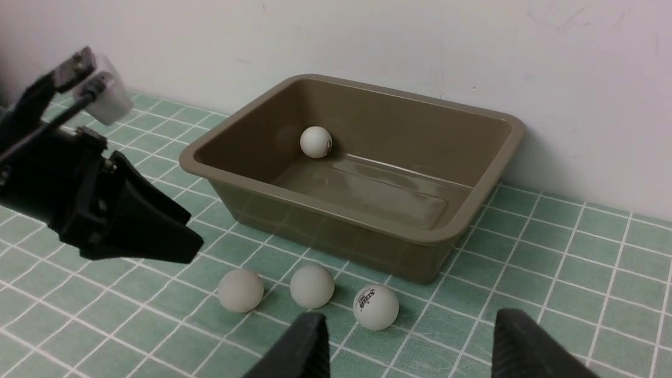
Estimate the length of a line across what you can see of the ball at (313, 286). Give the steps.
True size ≈ 3.9 cm
Endpoints: (290, 286), (334, 286)
Size in pixels = 334 − 290 = 44 px
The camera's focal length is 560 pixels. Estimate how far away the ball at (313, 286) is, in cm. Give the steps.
Distance from the camera = focal length × true size / size in pixels = 560 × 3.9 / 44 = 49.6 cm
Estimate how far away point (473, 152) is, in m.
0.633
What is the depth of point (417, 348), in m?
0.483
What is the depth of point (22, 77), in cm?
103.2
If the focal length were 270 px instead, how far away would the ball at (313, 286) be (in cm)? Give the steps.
Distance from the camera = focal length × true size / size in pixels = 270 × 3.9 / 44 = 23.9 cm
